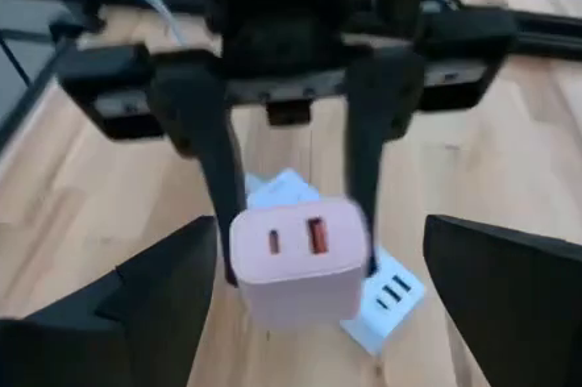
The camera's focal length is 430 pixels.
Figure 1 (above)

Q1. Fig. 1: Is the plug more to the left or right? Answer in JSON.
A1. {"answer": "right"}

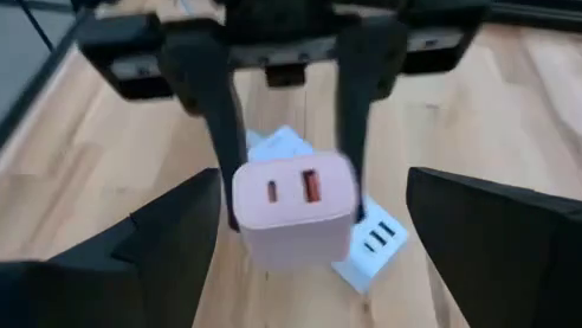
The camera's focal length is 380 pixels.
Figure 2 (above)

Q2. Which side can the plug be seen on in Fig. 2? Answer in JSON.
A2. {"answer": "right"}

